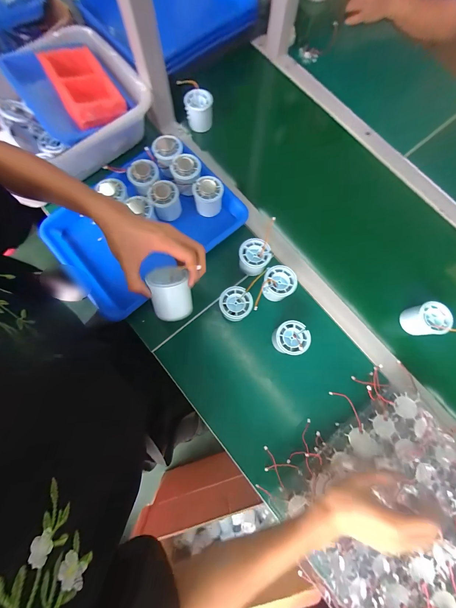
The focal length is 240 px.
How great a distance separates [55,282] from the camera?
0.434 m

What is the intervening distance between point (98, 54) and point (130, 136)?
0.524ft

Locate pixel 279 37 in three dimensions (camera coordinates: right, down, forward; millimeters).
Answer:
(127, -661, 587)

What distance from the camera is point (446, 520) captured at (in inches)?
13.46

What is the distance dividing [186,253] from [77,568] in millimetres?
295

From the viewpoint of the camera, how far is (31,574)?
155 mm

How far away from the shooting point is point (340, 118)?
1.826 feet

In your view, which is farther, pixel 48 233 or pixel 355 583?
pixel 48 233

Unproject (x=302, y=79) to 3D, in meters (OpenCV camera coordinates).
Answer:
(0.181, -0.543, 0.574)

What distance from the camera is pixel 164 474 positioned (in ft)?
3.214

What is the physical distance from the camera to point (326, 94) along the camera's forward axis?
566mm

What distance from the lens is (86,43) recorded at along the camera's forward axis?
18.44 inches

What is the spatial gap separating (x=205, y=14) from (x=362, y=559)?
1.185 metres

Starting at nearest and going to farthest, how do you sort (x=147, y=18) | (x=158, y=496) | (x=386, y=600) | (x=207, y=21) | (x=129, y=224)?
(x=129, y=224)
(x=386, y=600)
(x=147, y=18)
(x=207, y=21)
(x=158, y=496)

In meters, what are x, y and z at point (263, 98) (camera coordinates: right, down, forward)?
(0.096, -0.554, 0.638)

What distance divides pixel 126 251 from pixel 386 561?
0.548m

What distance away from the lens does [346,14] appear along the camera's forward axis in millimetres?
589

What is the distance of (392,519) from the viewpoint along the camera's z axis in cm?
26.0

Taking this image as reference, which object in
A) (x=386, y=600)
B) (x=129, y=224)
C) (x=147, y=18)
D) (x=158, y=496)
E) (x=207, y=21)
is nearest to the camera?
(x=129, y=224)

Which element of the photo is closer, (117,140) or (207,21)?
(117,140)

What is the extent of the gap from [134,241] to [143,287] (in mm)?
54

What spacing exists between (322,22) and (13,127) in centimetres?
75.2

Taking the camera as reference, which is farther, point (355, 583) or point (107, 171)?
point (107, 171)
